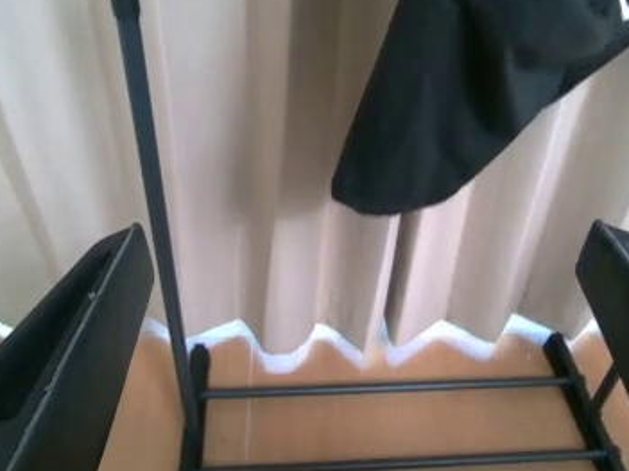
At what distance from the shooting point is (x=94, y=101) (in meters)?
0.91

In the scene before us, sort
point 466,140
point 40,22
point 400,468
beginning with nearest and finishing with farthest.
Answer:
point 466,140 → point 40,22 → point 400,468

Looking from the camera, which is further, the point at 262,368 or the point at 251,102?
the point at 262,368

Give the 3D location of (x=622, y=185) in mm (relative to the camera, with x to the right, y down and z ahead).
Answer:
(541, -88, 1010)

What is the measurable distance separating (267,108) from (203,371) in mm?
572

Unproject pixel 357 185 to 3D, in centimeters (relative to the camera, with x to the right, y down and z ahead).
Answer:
(4.1, -4.6, 55.3)

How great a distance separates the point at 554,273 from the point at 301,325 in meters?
0.54

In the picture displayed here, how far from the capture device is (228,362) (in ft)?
3.99

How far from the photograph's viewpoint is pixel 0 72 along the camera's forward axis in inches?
33.13

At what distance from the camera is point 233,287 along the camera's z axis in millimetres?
1183

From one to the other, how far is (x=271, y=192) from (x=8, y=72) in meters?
0.42

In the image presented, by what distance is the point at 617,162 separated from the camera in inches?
39.31

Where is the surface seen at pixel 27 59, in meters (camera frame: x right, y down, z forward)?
(-0.406, -0.248, 0.842)

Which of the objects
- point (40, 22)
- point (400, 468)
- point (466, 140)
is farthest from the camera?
point (400, 468)

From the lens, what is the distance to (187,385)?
969 mm

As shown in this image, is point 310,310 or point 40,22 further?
point 310,310

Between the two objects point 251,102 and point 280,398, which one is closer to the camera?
point 251,102

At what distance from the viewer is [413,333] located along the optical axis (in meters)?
1.23

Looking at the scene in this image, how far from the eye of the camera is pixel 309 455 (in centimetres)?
104.7

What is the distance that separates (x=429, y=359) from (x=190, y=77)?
29.78 inches

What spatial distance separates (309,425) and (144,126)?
0.68m

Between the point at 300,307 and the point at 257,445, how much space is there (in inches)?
10.93

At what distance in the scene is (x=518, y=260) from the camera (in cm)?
110.8
